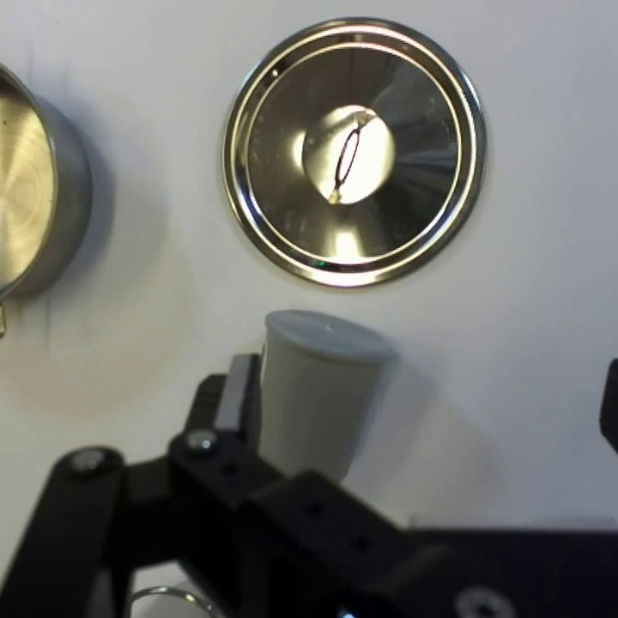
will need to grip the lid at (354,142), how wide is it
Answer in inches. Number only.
4
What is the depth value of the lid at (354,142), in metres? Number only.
0.24
